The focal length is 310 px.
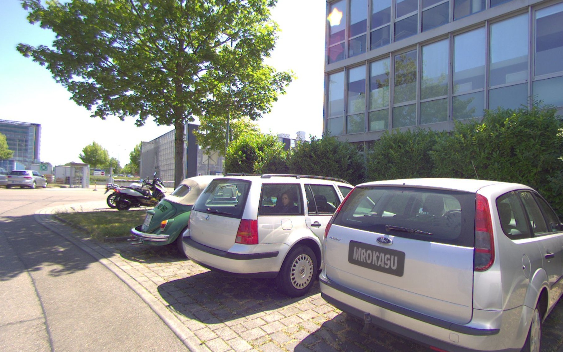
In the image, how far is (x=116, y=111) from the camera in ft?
34.2

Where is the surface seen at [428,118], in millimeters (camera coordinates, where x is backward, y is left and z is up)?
(-11987, -5815, 2209)

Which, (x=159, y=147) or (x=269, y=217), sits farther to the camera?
(x=159, y=147)

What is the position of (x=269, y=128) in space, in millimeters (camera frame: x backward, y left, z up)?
(-14378, 551, 2143)

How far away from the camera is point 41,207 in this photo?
11758 millimetres

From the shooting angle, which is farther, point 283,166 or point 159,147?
point 159,147

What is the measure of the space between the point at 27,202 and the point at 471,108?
60.7 feet

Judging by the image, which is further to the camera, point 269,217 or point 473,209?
point 269,217

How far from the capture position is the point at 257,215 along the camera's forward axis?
354 centimetres

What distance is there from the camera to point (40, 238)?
667cm

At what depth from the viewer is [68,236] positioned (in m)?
6.85

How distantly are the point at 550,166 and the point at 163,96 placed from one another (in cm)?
954

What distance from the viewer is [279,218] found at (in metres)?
3.68

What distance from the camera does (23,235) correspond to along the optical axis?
7.00m

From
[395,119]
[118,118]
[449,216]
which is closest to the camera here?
[449,216]

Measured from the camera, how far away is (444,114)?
1127cm

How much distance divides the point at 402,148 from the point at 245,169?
689 cm

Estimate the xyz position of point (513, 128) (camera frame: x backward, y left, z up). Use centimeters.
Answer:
(-650, -502, 98)

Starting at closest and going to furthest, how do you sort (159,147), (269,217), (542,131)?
(269,217) → (542,131) → (159,147)

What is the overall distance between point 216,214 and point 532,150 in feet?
21.8

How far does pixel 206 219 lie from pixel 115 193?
937 cm

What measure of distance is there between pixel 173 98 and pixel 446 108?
9.65 meters

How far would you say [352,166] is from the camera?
10.7 metres
